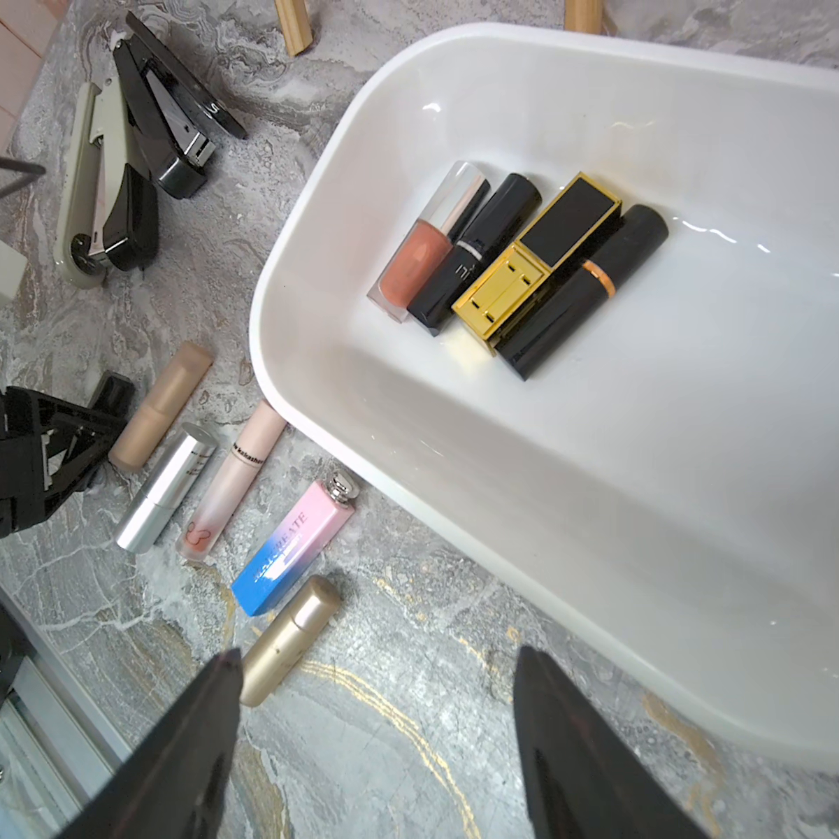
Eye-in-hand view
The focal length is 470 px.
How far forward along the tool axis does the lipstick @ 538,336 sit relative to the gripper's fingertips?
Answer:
About 5.0in along the axis.
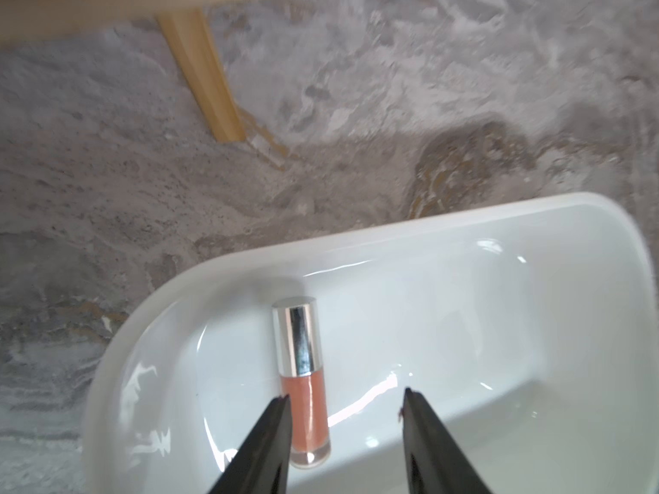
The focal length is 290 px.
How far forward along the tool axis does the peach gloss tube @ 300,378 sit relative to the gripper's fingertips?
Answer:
About 1.2in along the axis.
